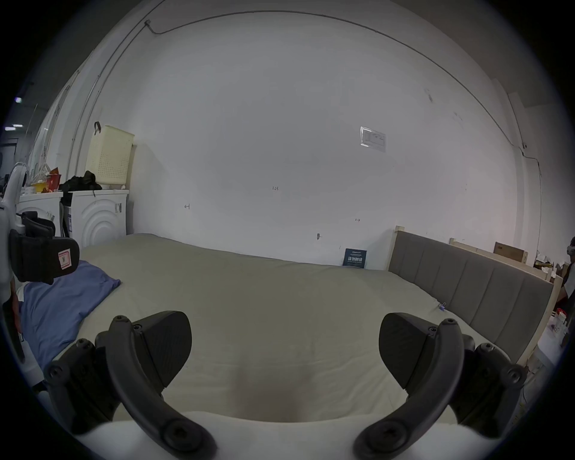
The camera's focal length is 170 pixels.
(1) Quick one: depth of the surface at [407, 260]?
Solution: 91 centimeters
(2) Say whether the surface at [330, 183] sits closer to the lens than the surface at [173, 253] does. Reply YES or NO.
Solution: NO
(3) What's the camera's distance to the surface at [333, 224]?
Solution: 115 centimeters
